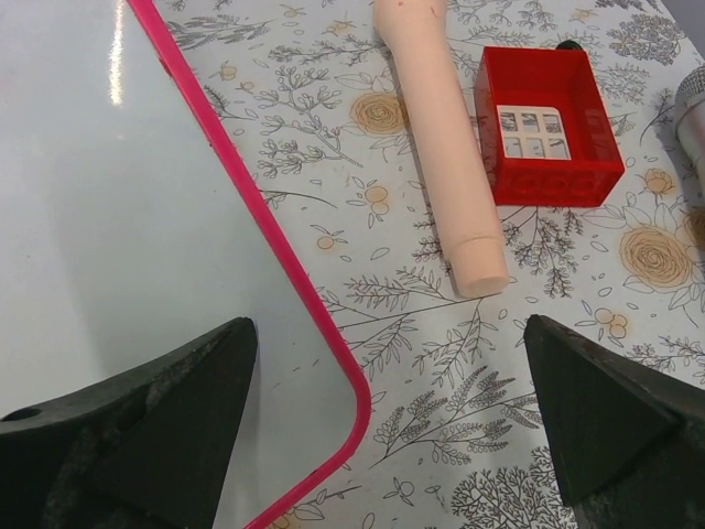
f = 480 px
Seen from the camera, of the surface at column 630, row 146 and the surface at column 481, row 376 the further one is the surface at column 630, row 146.
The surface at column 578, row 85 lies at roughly 285 mm from the camera.
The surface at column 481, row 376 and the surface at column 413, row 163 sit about 131 mm from each other.
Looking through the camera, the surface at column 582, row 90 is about 282 mm away.
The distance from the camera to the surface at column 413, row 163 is 281 mm.
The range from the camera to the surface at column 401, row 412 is 209 mm.
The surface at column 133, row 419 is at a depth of 82 mm.
